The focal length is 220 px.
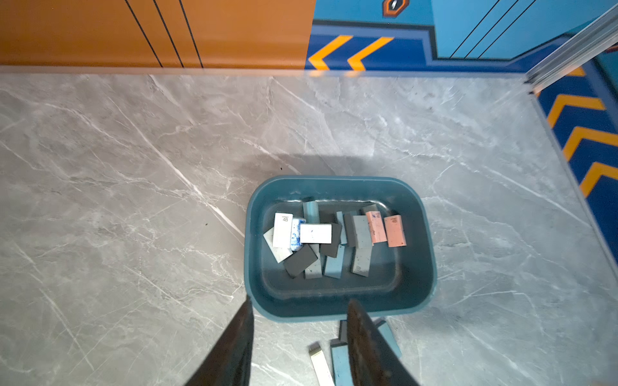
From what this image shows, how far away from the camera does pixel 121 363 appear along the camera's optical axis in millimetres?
261

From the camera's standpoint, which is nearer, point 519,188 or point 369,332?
point 369,332

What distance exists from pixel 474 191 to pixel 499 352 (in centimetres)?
24.1

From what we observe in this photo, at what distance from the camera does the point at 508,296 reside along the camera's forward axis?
1.158 feet

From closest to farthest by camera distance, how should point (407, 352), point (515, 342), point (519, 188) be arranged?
point (407, 352) → point (515, 342) → point (519, 188)

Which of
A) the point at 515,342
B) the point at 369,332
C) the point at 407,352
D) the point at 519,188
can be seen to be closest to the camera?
the point at 369,332

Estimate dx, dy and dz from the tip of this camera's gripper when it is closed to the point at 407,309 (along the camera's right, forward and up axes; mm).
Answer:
(126, 165, -85)

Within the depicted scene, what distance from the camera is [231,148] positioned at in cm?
35.9

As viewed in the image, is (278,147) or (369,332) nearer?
(369,332)

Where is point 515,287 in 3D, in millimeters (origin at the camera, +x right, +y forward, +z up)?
(354, 358, -153)

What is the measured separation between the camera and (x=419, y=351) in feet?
1.018

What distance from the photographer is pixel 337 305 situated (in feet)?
0.933

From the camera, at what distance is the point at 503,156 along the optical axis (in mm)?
436

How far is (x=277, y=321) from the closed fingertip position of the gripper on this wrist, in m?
0.168

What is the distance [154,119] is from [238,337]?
0.392 m

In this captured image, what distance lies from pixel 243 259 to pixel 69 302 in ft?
0.702

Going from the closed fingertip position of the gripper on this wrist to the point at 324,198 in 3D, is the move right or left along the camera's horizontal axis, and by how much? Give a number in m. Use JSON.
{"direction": "right", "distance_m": 0.036}

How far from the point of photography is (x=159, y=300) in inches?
11.20

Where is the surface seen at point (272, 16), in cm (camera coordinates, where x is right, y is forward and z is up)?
(-4.8, 35.3, 26.5)

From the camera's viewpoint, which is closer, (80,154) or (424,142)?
(80,154)

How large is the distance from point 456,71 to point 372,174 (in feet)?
1.207

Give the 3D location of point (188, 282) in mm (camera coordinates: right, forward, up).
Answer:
(-155, 295, -119)

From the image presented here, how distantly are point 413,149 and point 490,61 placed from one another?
1.058 feet

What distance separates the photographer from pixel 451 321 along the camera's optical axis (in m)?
0.329

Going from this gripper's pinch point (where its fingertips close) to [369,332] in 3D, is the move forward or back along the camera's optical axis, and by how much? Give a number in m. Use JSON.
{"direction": "back", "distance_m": 0.022}

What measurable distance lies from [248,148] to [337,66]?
26.3 centimetres

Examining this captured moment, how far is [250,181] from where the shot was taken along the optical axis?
1.139 feet
